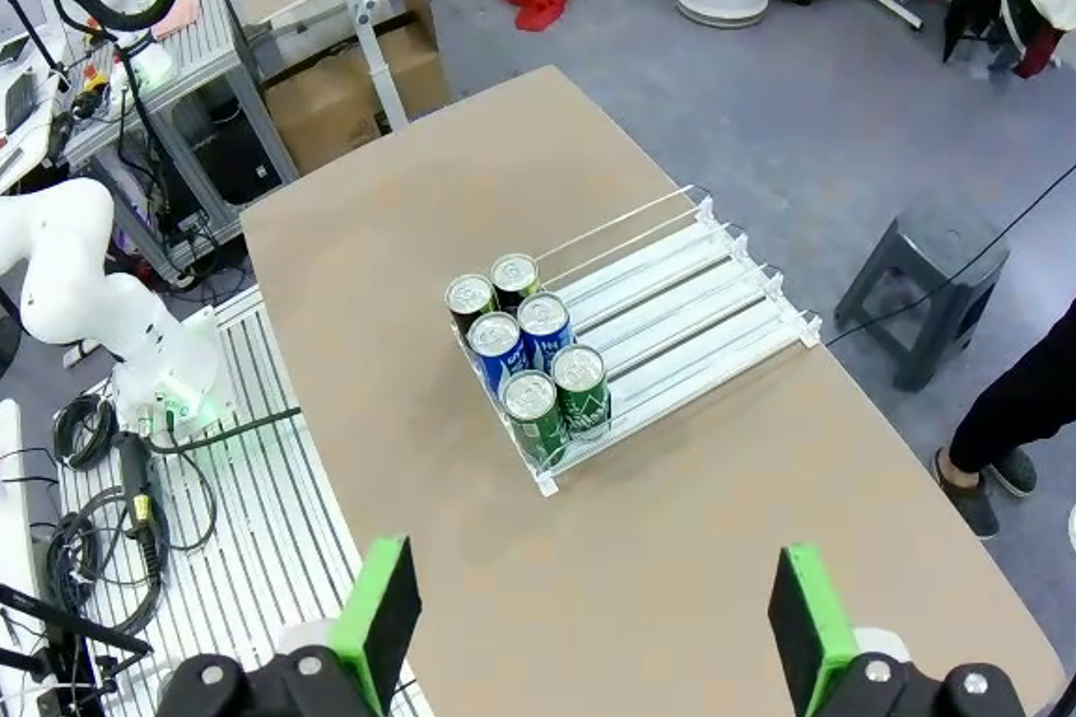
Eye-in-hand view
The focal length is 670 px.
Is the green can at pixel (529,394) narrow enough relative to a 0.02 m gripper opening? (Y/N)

N

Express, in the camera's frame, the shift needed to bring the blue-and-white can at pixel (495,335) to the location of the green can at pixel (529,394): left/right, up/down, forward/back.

Right by 0.036 m, then down by 0.058 m, then back by 0.032 m

